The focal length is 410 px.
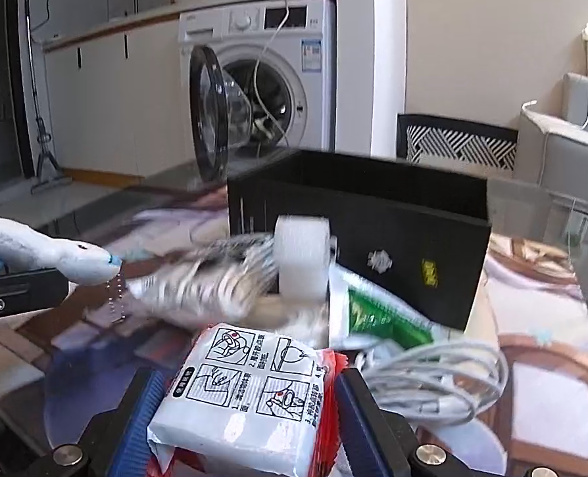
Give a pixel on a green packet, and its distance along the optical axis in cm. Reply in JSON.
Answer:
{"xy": [380, 317], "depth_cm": 19.3}

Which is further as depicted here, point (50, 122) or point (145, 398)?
point (50, 122)

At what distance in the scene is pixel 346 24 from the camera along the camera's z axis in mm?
1176

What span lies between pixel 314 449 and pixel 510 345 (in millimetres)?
190

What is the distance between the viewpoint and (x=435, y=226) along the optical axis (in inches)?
8.98

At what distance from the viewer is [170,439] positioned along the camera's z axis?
91 millimetres

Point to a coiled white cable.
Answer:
(433,376)

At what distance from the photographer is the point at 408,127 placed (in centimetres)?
169.5

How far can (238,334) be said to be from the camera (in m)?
0.13

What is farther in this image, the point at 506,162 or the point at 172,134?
the point at 172,134

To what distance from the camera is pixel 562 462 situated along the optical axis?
0.14 metres

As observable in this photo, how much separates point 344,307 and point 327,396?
0.284 ft

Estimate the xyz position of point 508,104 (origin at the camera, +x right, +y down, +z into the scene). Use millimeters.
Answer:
(919, -583, 1482)

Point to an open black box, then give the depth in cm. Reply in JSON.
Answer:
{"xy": [394, 217], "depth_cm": 23.8}

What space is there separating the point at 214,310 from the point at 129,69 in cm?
187.0

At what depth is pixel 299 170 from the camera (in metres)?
0.37

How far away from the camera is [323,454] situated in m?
0.10

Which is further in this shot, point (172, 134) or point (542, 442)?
point (172, 134)

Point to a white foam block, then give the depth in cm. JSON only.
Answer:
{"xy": [301, 264], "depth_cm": 17.9}

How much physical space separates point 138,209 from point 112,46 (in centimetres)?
169.8

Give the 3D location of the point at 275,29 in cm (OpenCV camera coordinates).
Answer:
(-4.6, -71.4, 124.0)
